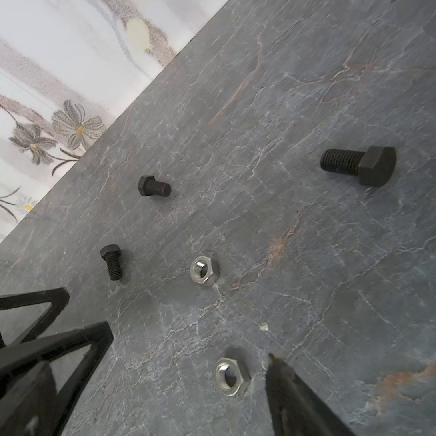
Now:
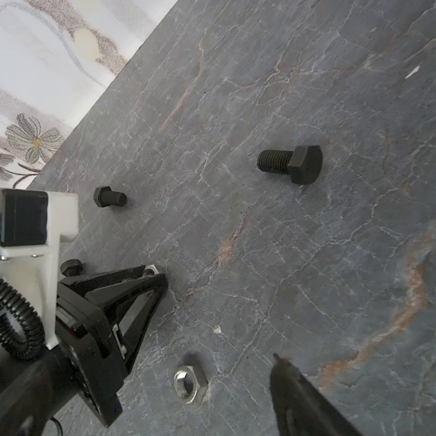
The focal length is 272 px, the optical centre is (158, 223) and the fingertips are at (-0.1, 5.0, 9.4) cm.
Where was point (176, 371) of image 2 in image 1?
[217, 362]
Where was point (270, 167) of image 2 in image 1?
[336, 166]
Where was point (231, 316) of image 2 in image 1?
[280, 315]
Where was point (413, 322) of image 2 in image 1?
out of view
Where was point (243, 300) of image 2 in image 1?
[294, 300]
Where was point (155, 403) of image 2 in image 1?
[192, 392]
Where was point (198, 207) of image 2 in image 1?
[248, 203]
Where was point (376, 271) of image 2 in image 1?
out of view
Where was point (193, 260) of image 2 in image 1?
[240, 255]
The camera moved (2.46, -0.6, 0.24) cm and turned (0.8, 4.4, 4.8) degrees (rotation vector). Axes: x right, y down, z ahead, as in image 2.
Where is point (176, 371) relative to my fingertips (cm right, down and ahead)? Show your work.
Match in image 1: (217, 362)
Lens distortion: small
Without the rotation = (217, 362) rotated by (-0.8, -4.4, -4.8) degrees = (207, 360)
Disparity in x = 207 - 176 = 31 px
Pixels from centre = 207 - 158 = 49 px
Depth = (focal length * move right - pixels from centre * move ahead) / disparity = (272 * 2.46 - 49 * 0.24) / 31 = (669.12 - 11.76) / 31 = 657.36 / 31 = 21.2 cm
Right of the camera ~ 1.4 cm
Down from the camera ~ 10.8 cm
Offset = (right, down, depth) - fingertips = (1.4, 10.8, 21.2) - (-0.1, 5.0, 9.4) = (1.5, 5.8, 11.8) cm
Is that point where the fingertips would close? no
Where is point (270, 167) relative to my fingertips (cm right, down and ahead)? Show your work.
Match in image 1: (336, 166)
Lens distortion: small
Without the rotation = (336, 166) rotated by (-0.8, -4.4, -4.8) degrees = (302, 159)
Disparity in x = 302 - 270 = 32 px
Pixels from centre = 302 - 158 = 144 px
Depth = (focal length * move right - pixels from centre * move ahead) / disparity = (272 * 2.46 - 144 * 0.24) / 32 = (669.12 - 34.56) / 32 = 634.56 / 32 = 19.8 cm
Right of the camera ~ 8.1 cm
Down from the camera ~ -3.8 cm
Offset = (right, down, depth) - fingertips = (8.1, -3.8, 19.8) - (-0.1, 5.0, 9.4) = (8.2, -8.8, 10.4) cm
Is that point where the fingertips would close? no
